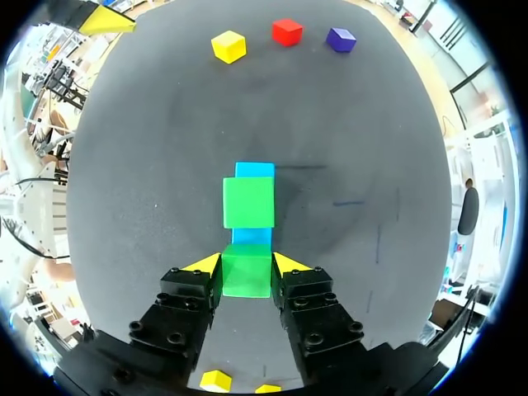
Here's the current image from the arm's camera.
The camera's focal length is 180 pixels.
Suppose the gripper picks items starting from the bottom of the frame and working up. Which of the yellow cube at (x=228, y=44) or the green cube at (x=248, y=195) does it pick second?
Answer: The yellow cube.
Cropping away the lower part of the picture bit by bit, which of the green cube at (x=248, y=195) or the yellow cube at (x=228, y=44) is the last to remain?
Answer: The yellow cube.
